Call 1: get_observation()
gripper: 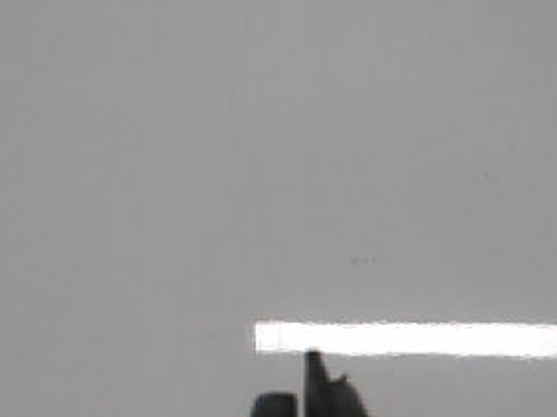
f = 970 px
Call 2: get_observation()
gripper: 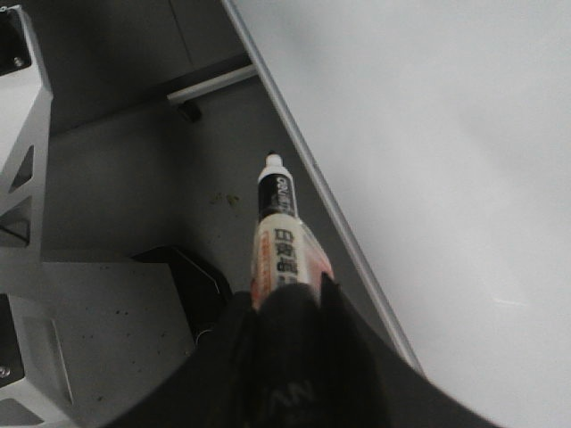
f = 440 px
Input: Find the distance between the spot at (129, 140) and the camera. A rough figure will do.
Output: Estimated at 1.31 meters.
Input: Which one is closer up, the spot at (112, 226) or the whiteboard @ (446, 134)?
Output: Should be the whiteboard @ (446, 134).
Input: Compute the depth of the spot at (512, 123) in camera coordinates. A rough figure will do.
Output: The camera is 0.31 meters from the spot at (512, 123).
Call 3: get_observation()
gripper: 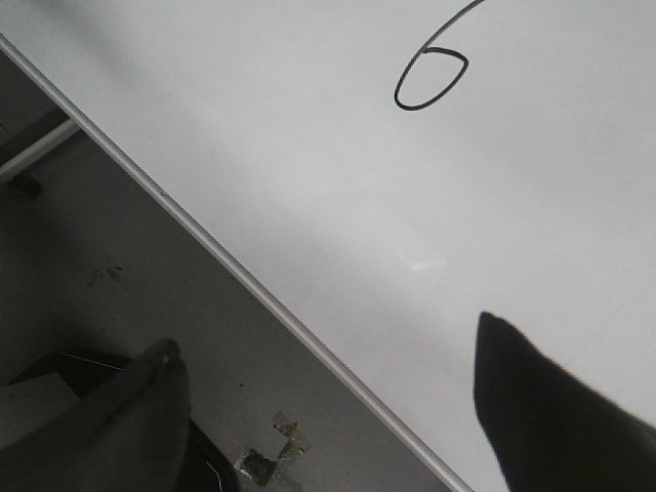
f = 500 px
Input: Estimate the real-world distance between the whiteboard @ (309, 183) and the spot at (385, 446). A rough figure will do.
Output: It comes to 0.84 meters.
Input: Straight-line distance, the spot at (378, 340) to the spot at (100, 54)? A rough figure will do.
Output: About 0.37 meters apart.
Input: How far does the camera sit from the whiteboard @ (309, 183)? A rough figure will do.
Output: Looks like 0.41 meters.
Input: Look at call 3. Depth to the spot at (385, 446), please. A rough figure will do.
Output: The camera is 1.08 meters from the spot at (385, 446).
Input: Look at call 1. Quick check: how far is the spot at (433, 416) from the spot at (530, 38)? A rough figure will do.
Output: Roughly 0.14 meters.
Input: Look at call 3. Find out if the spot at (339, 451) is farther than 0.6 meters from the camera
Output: yes
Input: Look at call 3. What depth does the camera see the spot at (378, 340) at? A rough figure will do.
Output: Close to 0.43 meters.
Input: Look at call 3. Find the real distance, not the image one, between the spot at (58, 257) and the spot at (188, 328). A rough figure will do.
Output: Best guess: 0.36 meters.
